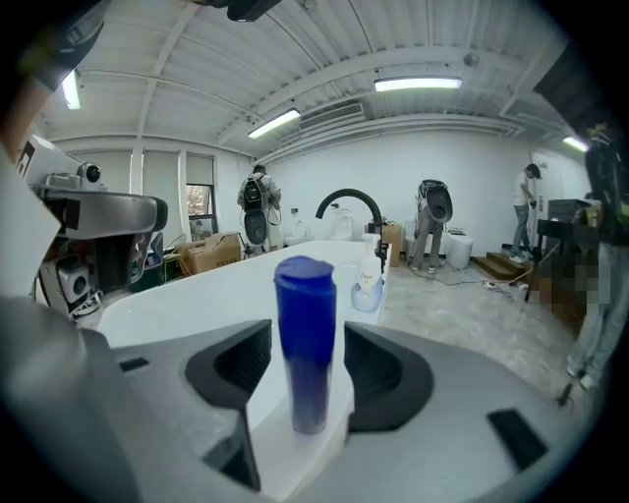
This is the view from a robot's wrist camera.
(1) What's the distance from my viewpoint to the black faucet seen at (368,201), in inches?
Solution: 15 inches
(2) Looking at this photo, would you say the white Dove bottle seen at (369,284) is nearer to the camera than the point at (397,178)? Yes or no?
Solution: yes
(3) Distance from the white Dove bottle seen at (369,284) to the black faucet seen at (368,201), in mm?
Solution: 240 millimeters
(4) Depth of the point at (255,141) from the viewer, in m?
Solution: 2.85 meters
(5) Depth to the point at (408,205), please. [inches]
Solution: 93 inches
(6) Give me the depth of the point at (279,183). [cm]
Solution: 367 centimeters
